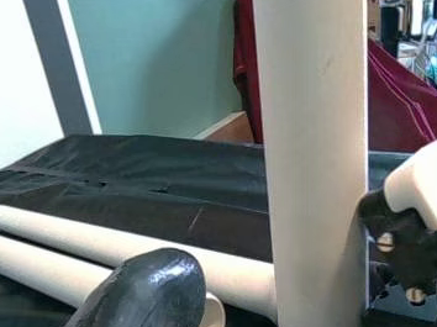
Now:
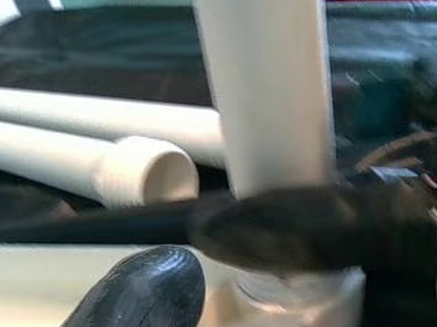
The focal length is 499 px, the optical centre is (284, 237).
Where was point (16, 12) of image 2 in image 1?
[61, 135]
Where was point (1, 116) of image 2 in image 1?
[48, 241]
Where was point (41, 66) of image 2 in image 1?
[82, 190]
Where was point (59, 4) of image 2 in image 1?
[99, 129]
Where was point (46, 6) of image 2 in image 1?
[87, 130]
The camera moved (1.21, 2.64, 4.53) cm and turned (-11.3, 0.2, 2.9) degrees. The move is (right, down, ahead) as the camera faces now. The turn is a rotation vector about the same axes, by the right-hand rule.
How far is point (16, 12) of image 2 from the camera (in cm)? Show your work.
Match in image 1: (61, 135)
Lens distortion: too large to triangulate
Depth by eye: about 75.5 cm
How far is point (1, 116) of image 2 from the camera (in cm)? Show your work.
Match in image 1: (48, 241)
Lens distortion: small
Without the rotation = (48, 241) rotated by (11.3, -0.2, -2.9) degrees = (40, 154)
Disparity in x = 40 - 1 = 39 px
Pixels from centre = 40 - 284 = -244 px
Depth = (focal length * move right - pixels from centre * move ahead) / disparity = (499 * 1.21 - (-244) * 4.53) / 39 = (603.79 - (-1105.32)) / 39 = 1709.11 / 39 = 43.8 cm
